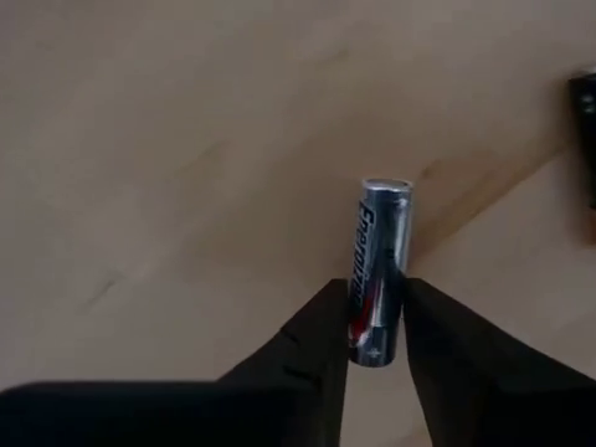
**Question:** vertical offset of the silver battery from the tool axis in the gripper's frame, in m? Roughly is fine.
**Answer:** The tool-frame vertical offset from the gripper line to the silver battery comes out to 0.01m up.

